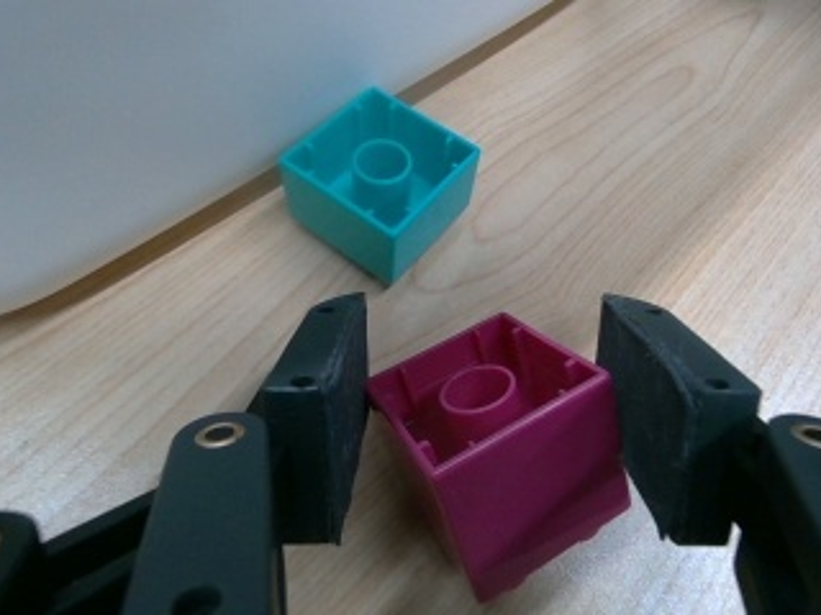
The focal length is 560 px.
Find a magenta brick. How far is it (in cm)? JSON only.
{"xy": [514, 449], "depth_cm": 7.3}
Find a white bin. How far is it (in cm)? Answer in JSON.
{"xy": [78, 131], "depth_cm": 9.2}
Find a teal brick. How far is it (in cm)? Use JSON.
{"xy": [380, 180], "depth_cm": 11.9}
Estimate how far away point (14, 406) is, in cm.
11.0
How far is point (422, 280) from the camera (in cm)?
13.4
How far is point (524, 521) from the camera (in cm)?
7.7
